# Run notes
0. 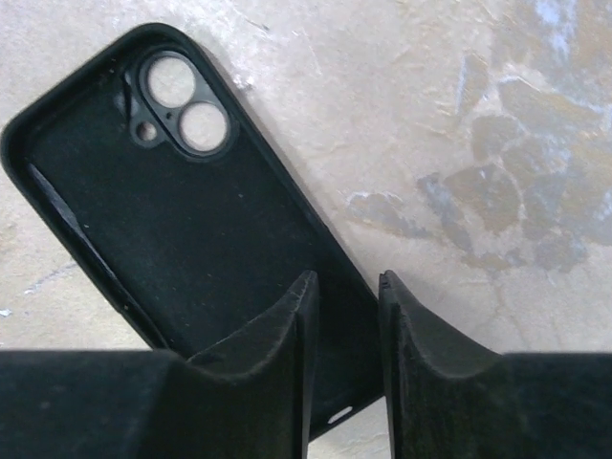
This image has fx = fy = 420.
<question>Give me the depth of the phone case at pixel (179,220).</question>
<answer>15.4 cm or so.</answer>
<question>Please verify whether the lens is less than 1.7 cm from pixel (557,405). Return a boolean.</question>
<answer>false</answer>
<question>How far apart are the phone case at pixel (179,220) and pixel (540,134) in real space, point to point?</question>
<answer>13.1 cm or so.</answer>
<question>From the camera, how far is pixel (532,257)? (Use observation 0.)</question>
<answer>The depth is 14.6 cm.</answer>
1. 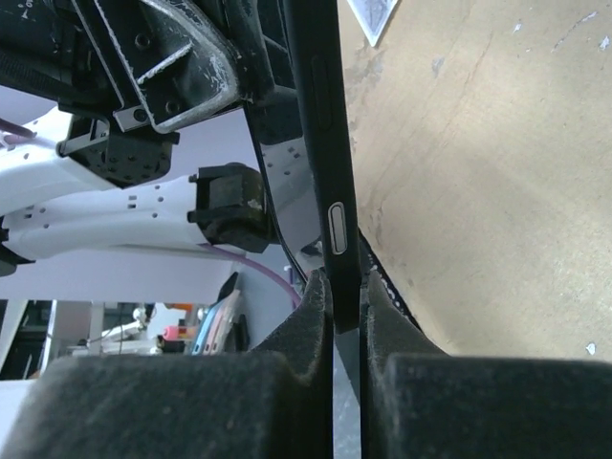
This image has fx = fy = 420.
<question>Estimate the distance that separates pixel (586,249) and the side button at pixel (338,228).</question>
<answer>Around 17.0 cm.</answer>
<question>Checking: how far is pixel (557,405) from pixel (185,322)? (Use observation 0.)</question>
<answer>14.8 cm</answer>
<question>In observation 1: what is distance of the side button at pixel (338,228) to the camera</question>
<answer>That's 11.1 cm.</answer>
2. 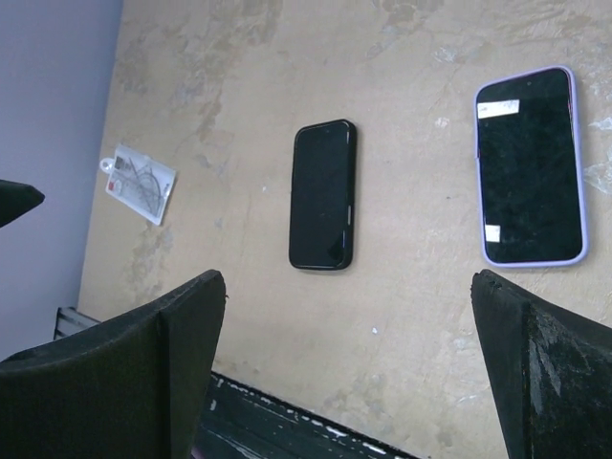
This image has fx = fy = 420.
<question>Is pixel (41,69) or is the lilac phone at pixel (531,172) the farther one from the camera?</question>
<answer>It's pixel (41,69).</answer>
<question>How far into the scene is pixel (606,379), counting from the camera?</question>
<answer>Looks like 6.5 cm.</answer>
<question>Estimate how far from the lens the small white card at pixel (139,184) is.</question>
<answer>About 65.5 cm from the camera.</answer>
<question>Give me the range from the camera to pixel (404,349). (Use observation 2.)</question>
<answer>Around 35.9 cm.</answer>
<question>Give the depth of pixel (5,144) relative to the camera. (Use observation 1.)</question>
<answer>Around 36.0 cm.</answer>
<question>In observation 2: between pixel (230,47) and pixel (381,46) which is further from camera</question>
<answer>Pixel (230,47) is further away.</answer>
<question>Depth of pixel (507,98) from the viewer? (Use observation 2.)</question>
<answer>Close to 31.2 cm.</answer>
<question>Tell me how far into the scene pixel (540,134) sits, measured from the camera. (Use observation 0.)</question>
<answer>Approximately 13.7 cm.</answer>
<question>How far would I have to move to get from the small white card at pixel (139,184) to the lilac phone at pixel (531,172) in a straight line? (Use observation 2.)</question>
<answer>Just about 55.2 cm.</answer>
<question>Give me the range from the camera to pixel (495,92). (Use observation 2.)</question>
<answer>Pixel (495,92) sits about 31.8 cm away.</answer>
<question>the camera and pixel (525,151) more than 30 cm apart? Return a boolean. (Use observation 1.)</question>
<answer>false</answer>
